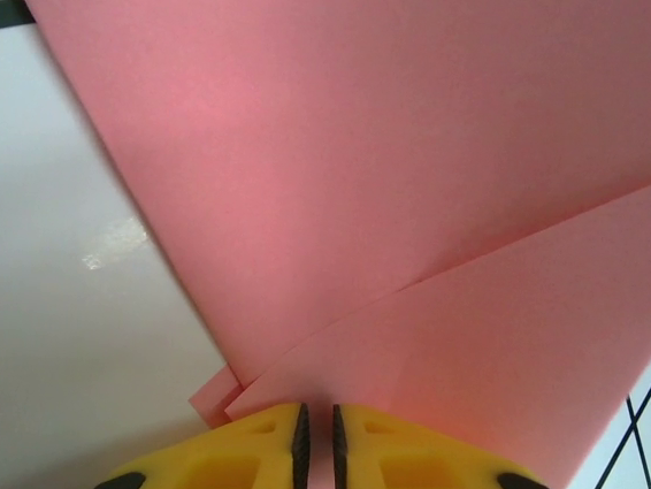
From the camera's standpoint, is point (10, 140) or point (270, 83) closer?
point (10, 140)

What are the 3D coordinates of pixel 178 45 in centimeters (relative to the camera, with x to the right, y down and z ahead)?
(-2.7, -3.6, 8.2)

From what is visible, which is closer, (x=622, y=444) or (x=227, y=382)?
(x=227, y=382)

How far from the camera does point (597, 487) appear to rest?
0.176 m

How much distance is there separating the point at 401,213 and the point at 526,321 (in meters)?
0.032

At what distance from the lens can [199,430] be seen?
0.273 ft

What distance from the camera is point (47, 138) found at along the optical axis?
0.232 ft

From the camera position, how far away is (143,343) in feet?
0.255

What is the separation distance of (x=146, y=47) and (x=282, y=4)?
0.027 metres

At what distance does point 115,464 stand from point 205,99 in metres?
0.066

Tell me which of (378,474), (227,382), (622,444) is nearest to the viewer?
(378,474)

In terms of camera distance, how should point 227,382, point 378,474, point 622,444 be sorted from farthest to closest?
point 622,444 > point 227,382 > point 378,474

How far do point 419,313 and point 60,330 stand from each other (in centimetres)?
6.6

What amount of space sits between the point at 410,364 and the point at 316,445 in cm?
2.7

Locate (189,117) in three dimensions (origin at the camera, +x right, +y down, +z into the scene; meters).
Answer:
(-0.025, -0.024, 0.085)

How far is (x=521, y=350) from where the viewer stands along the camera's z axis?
3.47 inches

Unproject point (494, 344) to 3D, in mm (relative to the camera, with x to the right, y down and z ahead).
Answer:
(33, 20, 90)

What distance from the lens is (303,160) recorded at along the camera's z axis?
94mm

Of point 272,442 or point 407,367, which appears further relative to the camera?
point 407,367

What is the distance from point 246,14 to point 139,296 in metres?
0.056

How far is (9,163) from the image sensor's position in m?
0.067

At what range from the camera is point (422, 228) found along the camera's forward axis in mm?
97

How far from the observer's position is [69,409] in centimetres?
7.0
